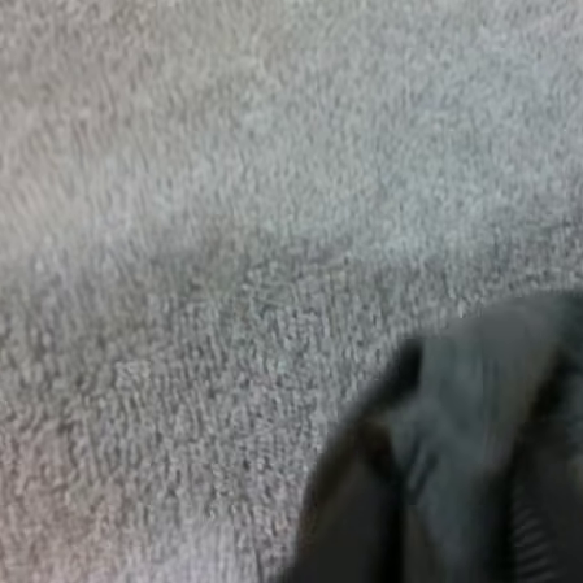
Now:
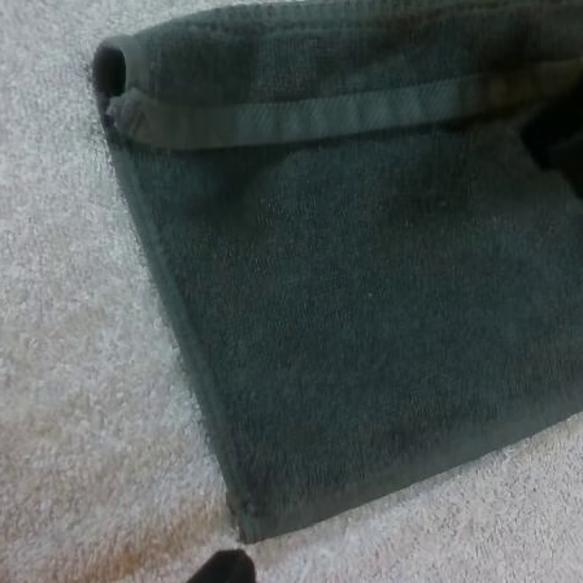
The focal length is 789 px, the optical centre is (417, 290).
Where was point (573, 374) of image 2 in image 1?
out of view
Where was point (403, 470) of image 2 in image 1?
out of view
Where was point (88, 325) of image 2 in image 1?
out of view
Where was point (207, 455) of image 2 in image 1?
out of view
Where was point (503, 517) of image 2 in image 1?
out of view
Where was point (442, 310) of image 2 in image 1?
out of view
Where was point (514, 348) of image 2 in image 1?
out of view
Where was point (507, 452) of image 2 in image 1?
out of view
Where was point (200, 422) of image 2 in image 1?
out of view
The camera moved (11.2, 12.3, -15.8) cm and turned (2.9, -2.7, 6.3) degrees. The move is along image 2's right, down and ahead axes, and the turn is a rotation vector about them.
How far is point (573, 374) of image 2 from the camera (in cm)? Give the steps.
Same point in image 1: out of view, so can't triangulate
Depth ~ 38.7 cm
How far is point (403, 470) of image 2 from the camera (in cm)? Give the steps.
Same point in image 1: out of view, so can't triangulate
Depth ~ 35.2 cm
